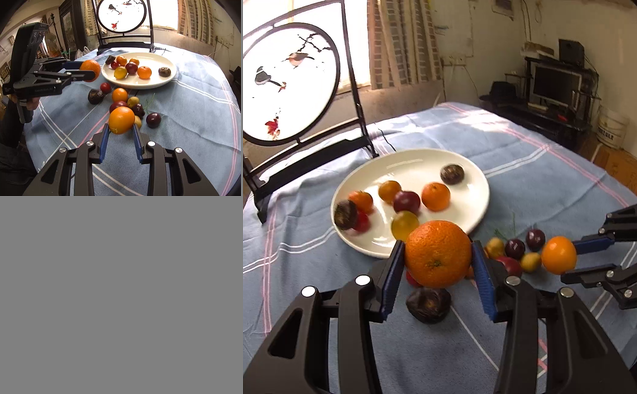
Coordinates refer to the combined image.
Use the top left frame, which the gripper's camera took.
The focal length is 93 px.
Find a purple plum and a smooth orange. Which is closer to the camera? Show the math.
Purple plum: pixel (153, 120), depth ≈ 15.8 cm
Smooth orange: pixel (121, 120), depth ≈ 10.6 cm
Comparison: 10.6 < 15.8
Closer to the camera: smooth orange
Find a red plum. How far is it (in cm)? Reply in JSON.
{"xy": [105, 87], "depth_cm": 24.5}
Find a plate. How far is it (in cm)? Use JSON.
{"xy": [150, 57], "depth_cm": 35.1}
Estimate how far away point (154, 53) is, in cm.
45.1
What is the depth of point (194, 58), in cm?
37.7
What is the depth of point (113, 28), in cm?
42.4
